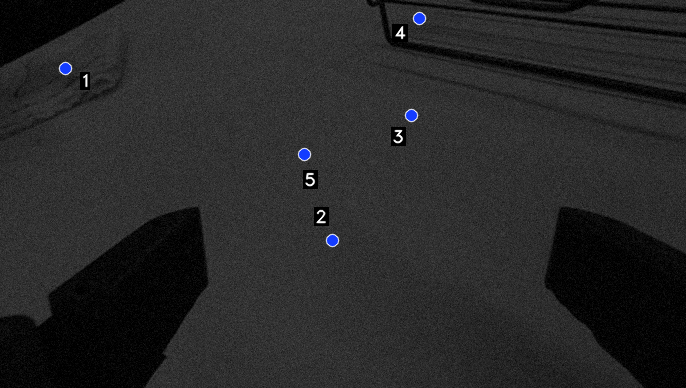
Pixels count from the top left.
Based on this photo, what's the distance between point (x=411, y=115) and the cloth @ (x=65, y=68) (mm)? Approx. 404 mm
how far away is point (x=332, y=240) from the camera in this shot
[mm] Approx. 168 mm
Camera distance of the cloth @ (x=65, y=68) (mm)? Approx. 389 mm
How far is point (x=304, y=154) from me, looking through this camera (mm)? Approx. 211 mm
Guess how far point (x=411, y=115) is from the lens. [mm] Approx. 209 mm
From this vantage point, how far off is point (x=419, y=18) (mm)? Approx. 277 mm
